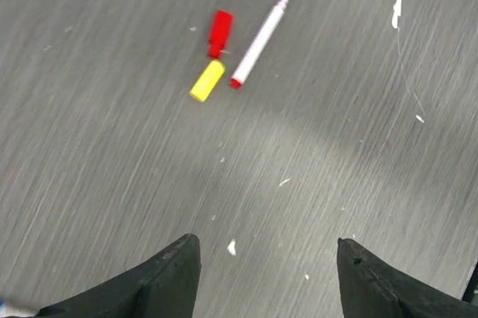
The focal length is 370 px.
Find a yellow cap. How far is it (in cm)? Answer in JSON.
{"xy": [211, 75], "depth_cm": 27.5}
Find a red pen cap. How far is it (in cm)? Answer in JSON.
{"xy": [224, 18], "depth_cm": 27.3}
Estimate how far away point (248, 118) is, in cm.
28.5
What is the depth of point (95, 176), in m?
0.272
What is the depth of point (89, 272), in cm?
27.1
